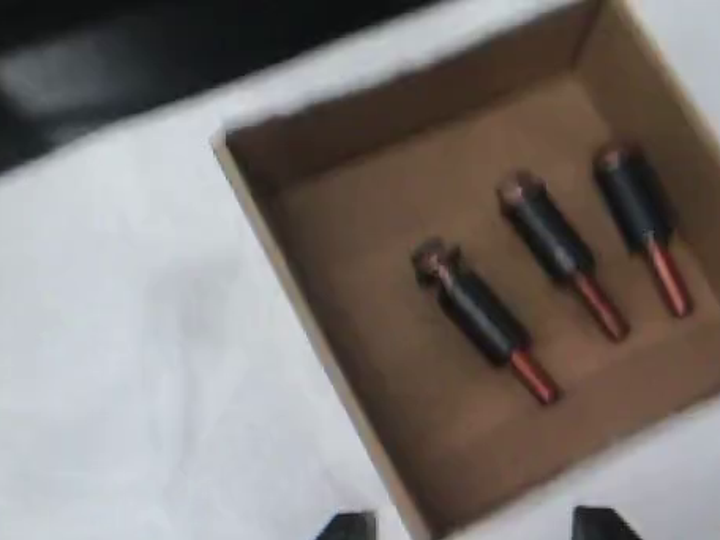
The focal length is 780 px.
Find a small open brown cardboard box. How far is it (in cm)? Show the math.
Location: (389, 237)
Edge pixels: (434, 63), (628, 438)
Size in pixels = sqrt((628 - 434)**2 + (438 - 63)**2) = 422 px
Actual size ~ 16.5 cm
Distance from the camera = focal length * actual size / size in pixels = 780 * 16.5 / 422 = 30.5 cm
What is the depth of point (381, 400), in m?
0.298
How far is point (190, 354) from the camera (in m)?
0.294
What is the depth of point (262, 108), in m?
0.325
